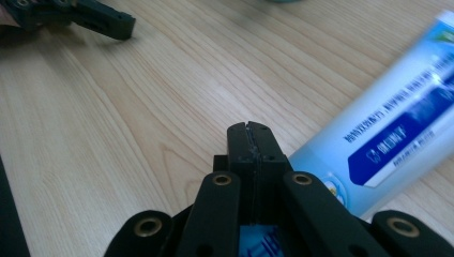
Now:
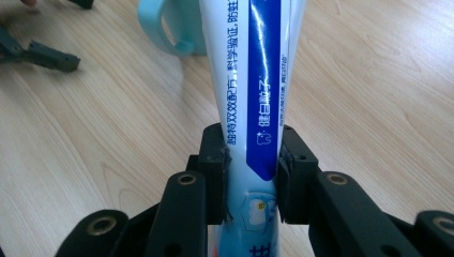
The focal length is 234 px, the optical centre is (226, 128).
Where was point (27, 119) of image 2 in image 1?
[74, 96]
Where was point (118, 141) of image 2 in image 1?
[182, 115]
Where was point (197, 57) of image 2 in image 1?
[282, 4]
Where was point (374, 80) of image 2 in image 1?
out of view
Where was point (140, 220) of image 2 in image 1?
on the gripper
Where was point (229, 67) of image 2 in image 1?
moved
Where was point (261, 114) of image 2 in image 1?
moved
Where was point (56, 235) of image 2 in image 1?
[99, 244]
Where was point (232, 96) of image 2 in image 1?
moved
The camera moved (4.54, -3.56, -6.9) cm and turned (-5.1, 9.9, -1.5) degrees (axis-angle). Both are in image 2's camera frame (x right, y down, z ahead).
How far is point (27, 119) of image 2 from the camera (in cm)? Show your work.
Match in image 1: (74, 96)
Lens distortion: small
With the camera's turn undone = (74, 96) rotated by (5.1, -9.9, 1.5) degrees = (6, 63)
Shift in y = 63 − 119 = -56 px
Pixels from centre = 63 − 128 = -65 px
Depth = (focal length × move down − pixels from centre × move ahead) / shift = (234 × (-3.56) − (-65) × (-6.9)) / (-56) = (-833.04 − 448.5) / (-56) = -1281.54 / (-56) = 22.9 cm
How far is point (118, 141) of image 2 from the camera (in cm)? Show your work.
Match in image 1: (182, 115)
Lens distortion: small
With the camera's turn undone = (182, 115) rotated by (5.1, -9.9, 1.5) degrees = (138, 91)
Shift in y = 91 − 141 = -50 px
Pixels from centre = 91 − 128 = -37 px
Depth = (focal length × move down − pixels from centre × move ahead) / shift = (234 × (-3.56) − (-37) × (-6.9)) / (-50) = (-833.04 − 255.3) / (-50) = -1088.34 / (-50) = 21.8 cm
